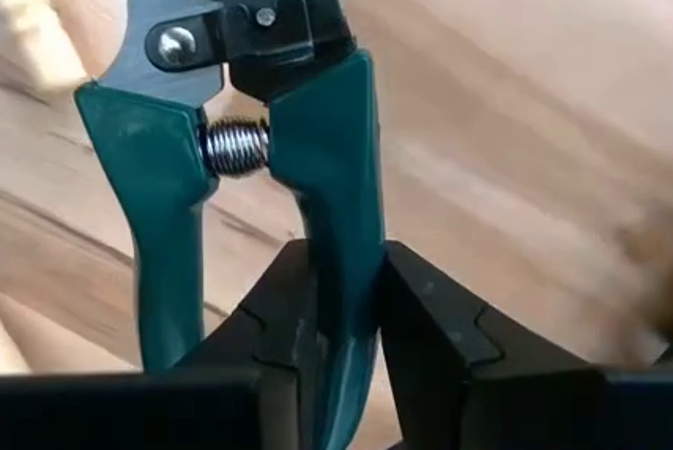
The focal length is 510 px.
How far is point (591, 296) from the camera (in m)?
0.207
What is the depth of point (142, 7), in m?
0.085
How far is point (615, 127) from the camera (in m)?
0.187
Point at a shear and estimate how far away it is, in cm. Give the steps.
Location: (234, 7)
Edges: (107, 178), (376, 162)
Apparent span = √((376 - 107)² + (178 - 162)²) = 269 px
True span ≈ 4.8 cm
Distance from the camera = focal length · true span / apparent span = 510 · 4.8 / 269 = 9.1 cm
